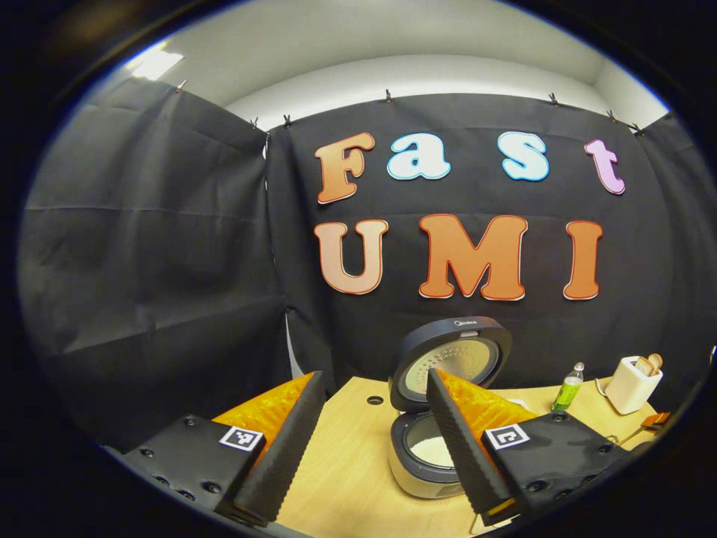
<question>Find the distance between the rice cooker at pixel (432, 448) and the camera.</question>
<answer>36.6 centimeters</answer>
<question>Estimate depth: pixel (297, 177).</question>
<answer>106.9 centimeters</answer>
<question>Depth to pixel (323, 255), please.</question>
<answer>101.7 centimeters</answer>
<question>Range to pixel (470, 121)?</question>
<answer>66.5 centimeters</answer>
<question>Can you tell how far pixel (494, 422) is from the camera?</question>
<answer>7.3 centimeters</answer>
